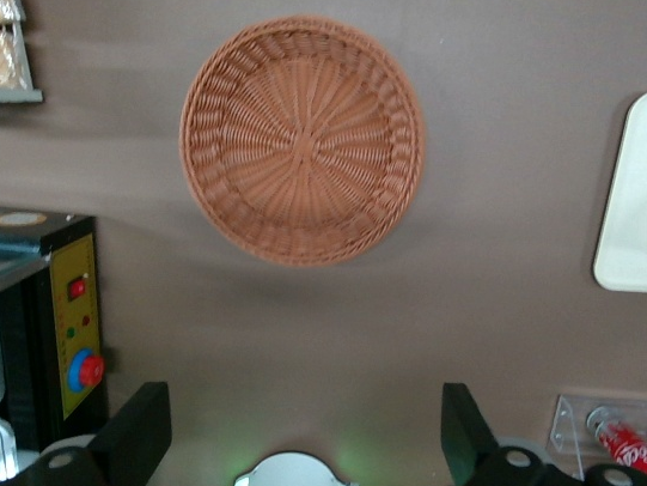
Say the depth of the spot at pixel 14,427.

60.4 cm

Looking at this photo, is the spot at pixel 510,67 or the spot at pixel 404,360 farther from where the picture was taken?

The spot at pixel 404,360

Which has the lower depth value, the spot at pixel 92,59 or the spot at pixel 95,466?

The spot at pixel 95,466

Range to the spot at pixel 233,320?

68.7 cm

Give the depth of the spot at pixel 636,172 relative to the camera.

58.6 cm

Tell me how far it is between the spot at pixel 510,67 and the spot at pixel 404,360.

42.7 cm

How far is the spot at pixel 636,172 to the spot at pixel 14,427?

86.5 cm

